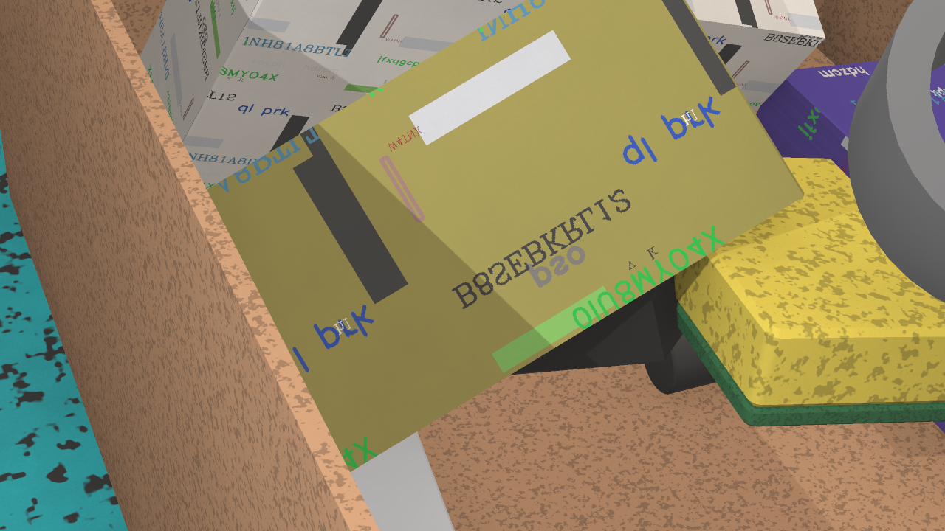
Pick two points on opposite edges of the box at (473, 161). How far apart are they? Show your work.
Actual size ≈ 9.1 cm
Endpoints: (415, 66), (577, 333)
Size in pixels = √((577 - 415)² + (333 - 66)²) = 312 px
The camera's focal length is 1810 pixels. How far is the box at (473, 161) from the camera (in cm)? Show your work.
Depth = focal length × actual size / size in pixels = 1810 × 9.1 / 312 = 52.8 cm
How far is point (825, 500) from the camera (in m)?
0.635
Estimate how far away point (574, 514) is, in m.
0.626
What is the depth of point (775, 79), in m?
0.656
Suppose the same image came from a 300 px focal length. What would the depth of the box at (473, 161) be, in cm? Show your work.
Depth = focal length × actual size / size in pixels = 300 × 9.1 / 312 = 8.8 cm
